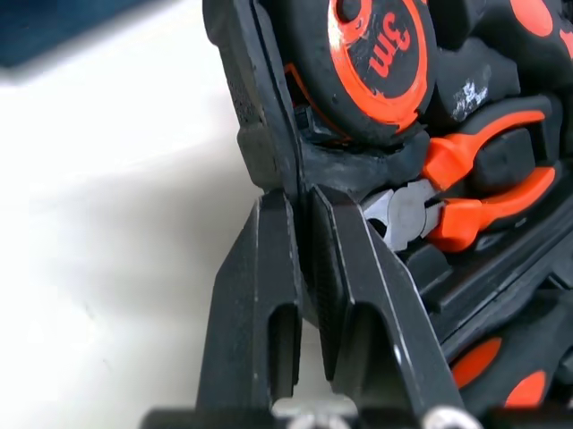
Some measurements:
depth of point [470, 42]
about 0.135 meters

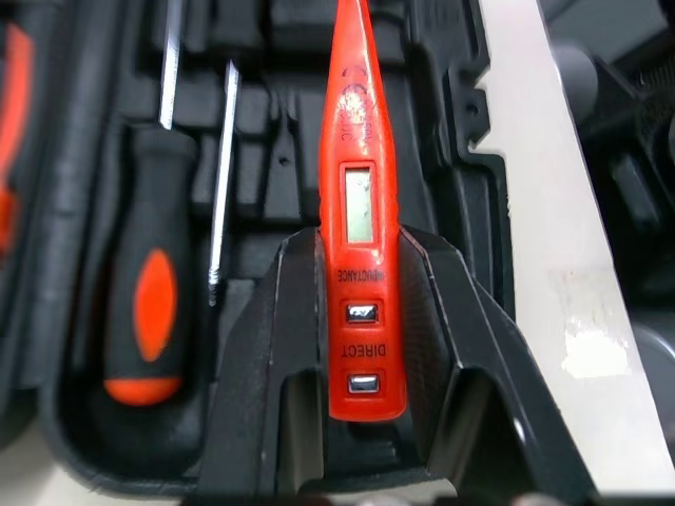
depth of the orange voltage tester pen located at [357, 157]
about 0.095 meters

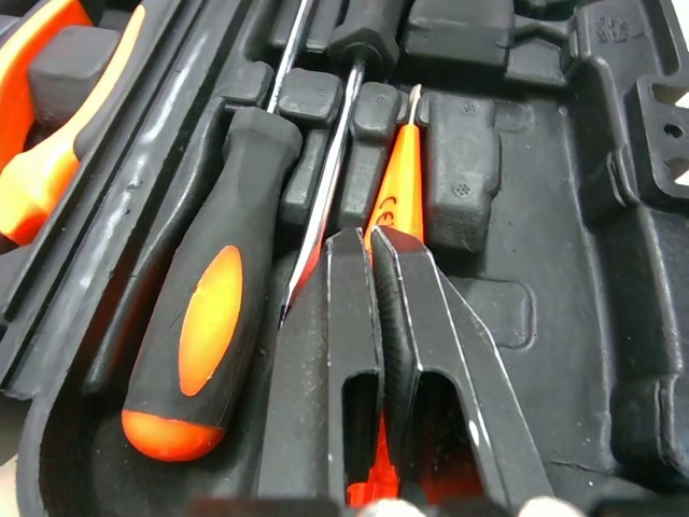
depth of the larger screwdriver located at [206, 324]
about 0.090 meters

